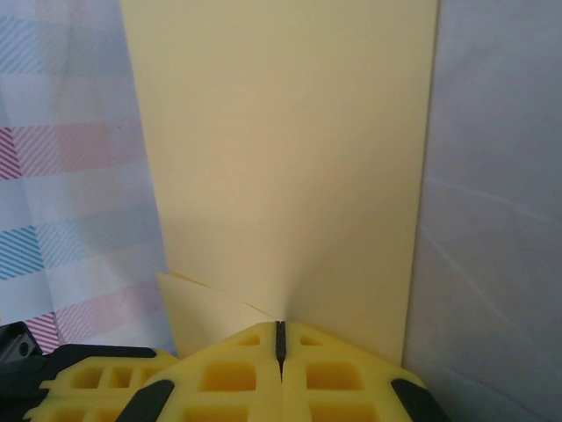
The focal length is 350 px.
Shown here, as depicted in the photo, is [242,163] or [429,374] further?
[242,163]

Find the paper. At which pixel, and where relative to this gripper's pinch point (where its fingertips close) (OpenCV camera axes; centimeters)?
(281,158), offset (0.0, -4.8, -1.0)

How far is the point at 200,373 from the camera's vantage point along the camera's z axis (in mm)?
66

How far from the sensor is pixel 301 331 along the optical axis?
0.272 feet

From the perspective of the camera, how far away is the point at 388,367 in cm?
6.6

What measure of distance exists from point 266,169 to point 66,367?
11.3cm

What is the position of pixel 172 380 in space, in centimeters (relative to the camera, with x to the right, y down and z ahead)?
(-1.9, 3.1, 6.2)

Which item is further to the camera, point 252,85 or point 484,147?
point 252,85

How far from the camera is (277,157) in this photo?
3.29 inches

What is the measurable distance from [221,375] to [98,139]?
170mm

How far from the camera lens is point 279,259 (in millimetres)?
91

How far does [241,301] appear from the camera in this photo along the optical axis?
11.1cm

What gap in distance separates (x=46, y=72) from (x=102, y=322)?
8.15 inches

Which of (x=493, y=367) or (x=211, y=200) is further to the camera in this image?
(x=211, y=200)

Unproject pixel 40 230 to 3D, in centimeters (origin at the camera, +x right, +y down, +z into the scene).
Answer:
(-34.8, 2.7, 50.5)

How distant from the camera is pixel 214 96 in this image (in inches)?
3.85

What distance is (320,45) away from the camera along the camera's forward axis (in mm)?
68

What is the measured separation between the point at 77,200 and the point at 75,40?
0.418ft
